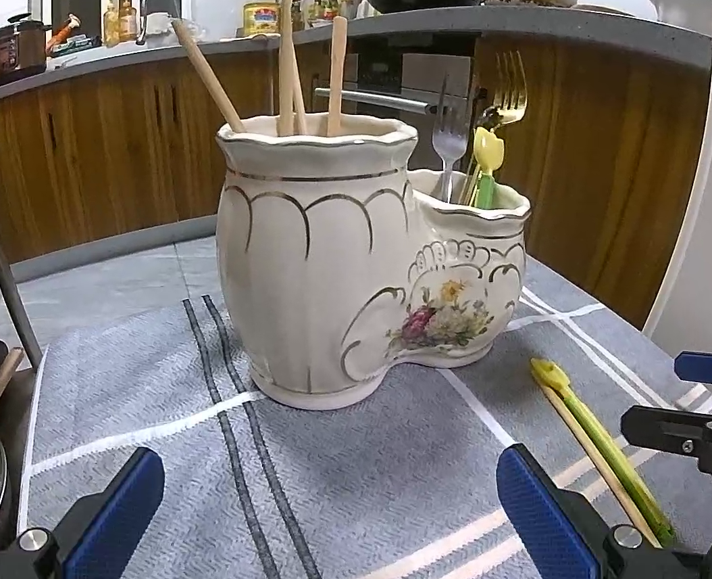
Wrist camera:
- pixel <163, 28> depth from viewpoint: 148.6 cm
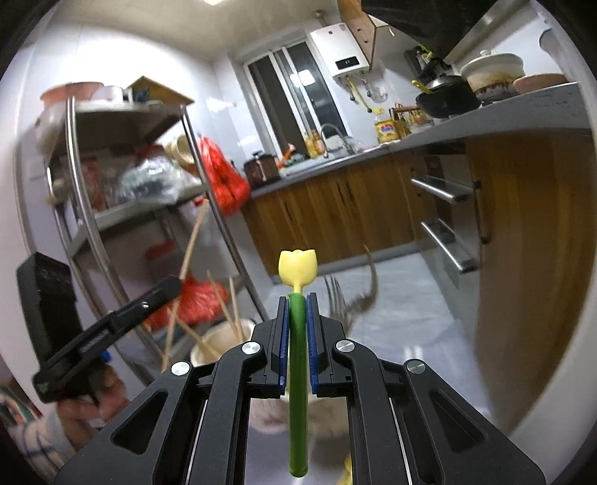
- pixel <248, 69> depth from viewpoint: 189.2 cm
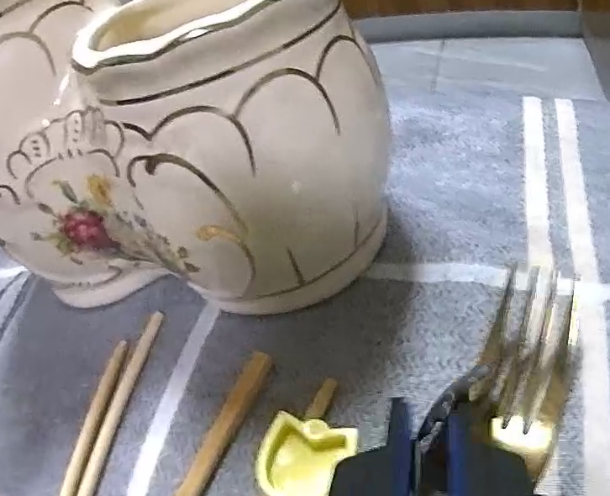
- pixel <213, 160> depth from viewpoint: 12.3 cm
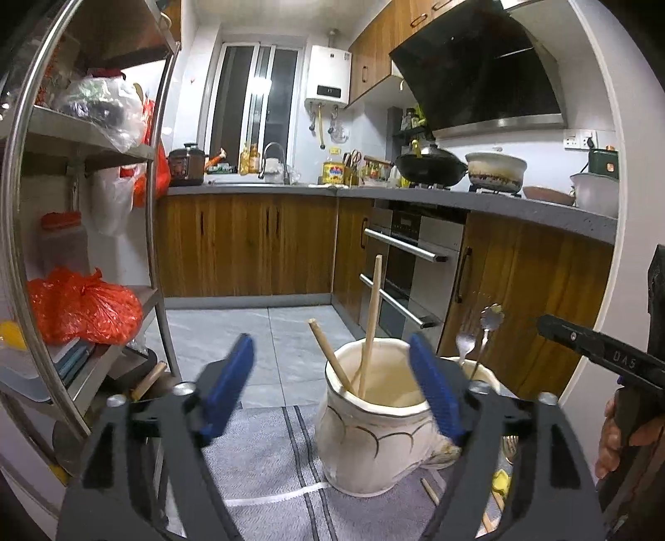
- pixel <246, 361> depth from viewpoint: 9.9 cm
